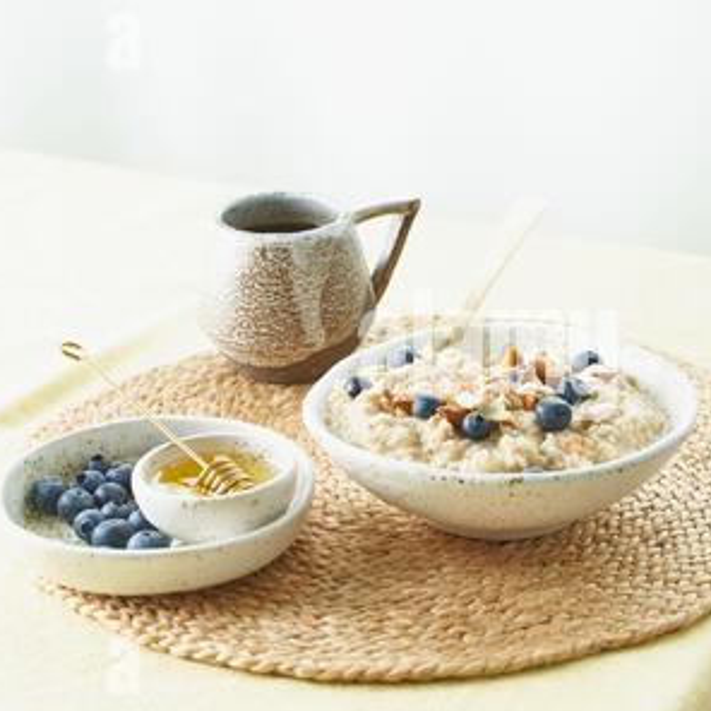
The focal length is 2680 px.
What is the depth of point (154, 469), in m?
1.23
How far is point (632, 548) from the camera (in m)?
1.23
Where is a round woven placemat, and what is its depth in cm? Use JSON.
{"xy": [462, 584], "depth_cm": 120.0}
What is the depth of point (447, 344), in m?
1.35
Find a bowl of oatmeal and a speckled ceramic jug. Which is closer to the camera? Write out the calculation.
Bowl of oatmeal: pixel (500, 426), depth: about 121.5 cm
Speckled ceramic jug: pixel (294, 284), depth: about 135.9 cm
Depths: 121.5 < 135.9
Answer: bowl of oatmeal
